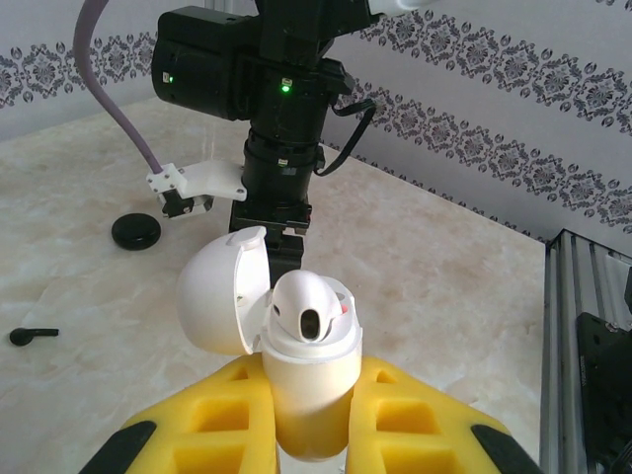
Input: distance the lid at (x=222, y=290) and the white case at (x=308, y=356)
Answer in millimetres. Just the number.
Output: 20
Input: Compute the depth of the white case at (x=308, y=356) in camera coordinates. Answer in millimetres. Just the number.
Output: 70
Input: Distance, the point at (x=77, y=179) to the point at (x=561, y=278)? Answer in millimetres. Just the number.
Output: 665
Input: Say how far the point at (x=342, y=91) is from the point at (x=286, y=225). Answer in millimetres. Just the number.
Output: 107
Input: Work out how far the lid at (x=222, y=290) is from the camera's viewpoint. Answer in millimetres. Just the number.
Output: 70
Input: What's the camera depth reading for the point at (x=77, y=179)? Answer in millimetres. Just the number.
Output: 478
